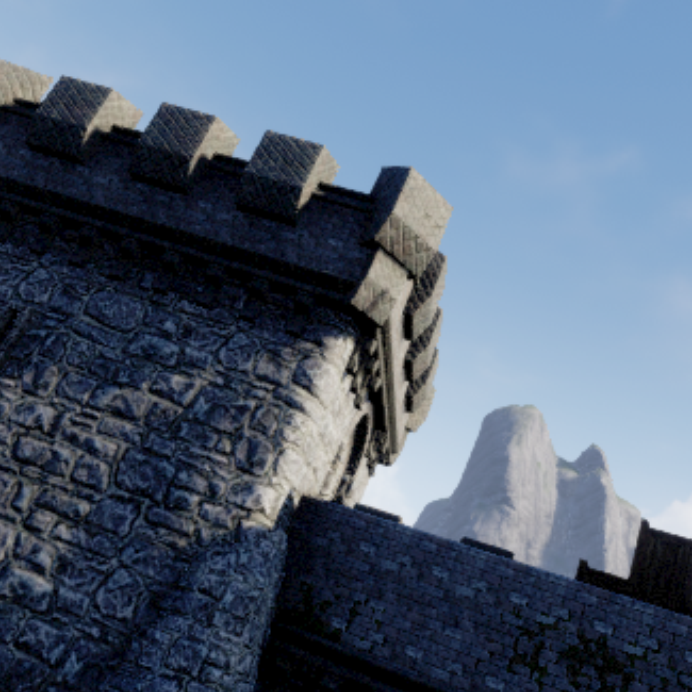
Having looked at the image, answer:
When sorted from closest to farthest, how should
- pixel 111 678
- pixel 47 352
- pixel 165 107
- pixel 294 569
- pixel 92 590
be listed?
pixel 111 678 → pixel 92 590 → pixel 294 569 → pixel 47 352 → pixel 165 107

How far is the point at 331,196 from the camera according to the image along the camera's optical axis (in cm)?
1456

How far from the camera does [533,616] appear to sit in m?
11.6

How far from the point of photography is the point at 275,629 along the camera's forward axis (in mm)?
12697

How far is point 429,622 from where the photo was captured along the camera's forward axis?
1205 centimetres

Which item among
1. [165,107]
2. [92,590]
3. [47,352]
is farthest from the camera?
[165,107]

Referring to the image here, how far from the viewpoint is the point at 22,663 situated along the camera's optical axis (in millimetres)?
11465

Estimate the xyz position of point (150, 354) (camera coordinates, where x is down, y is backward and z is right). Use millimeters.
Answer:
(208, -13901, -3890)

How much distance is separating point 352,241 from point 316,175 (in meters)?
1.69

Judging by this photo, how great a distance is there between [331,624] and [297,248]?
743 cm

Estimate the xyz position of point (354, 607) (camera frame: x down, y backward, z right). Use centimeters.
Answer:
(494, -1252, 17)

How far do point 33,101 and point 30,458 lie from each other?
8.88 metres

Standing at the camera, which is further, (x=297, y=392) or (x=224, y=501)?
(x=297, y=392)

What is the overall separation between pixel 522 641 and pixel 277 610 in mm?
4619

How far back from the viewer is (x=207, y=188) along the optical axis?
15.0 meters

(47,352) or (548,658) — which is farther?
(47,352)

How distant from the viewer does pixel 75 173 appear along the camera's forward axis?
15.5 meters

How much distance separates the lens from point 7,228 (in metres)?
15.5

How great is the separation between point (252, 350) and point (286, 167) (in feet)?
12.7

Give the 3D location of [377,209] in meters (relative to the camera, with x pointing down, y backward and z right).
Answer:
(-2.76, -14.19, 0.69)

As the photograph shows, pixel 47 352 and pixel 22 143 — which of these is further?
pixel 22 143

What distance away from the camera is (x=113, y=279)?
14.8 metres

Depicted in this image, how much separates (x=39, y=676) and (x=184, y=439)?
4.58 m
